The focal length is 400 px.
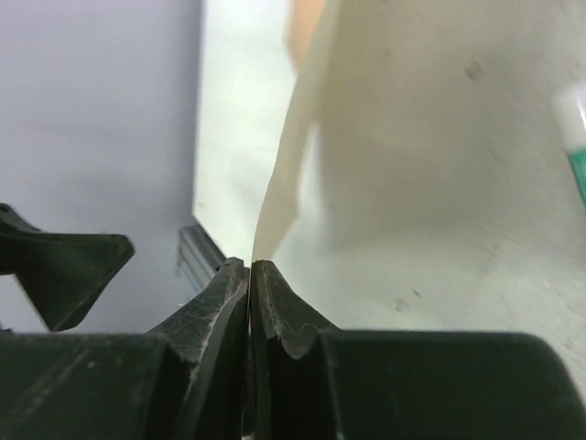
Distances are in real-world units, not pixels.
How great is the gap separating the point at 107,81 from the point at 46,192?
15.9 centimetres

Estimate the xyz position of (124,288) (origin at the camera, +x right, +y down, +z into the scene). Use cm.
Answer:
(-25.8, 10.5, 58.9)

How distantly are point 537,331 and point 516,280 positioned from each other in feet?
0.072

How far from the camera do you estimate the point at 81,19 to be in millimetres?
418

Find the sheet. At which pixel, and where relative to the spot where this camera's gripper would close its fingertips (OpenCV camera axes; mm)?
(287, 156), offset (12, -70, 181)

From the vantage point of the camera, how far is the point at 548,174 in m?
0.167

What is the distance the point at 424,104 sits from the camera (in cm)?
21.3

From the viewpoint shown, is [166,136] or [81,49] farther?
[166,136]

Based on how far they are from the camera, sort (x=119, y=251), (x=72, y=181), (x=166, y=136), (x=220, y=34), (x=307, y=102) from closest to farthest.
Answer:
(x=119, y=251) → (x=307, y=102) → (x=220, y=34) → (x=72, y=181) → (x=166, y=136)

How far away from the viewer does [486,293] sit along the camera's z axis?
0.195m

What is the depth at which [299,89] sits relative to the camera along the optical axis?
302 mm

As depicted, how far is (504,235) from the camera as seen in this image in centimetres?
18.5

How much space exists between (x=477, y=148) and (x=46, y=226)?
50.6cm

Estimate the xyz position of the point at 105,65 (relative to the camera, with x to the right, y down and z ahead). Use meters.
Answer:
(-0.221, -0.183, 0.449)

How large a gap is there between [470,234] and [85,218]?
0.481m

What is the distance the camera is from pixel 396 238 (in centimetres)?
24.0

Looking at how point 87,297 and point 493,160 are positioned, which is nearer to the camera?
point 493,160

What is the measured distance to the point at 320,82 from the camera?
28.4 centimetres
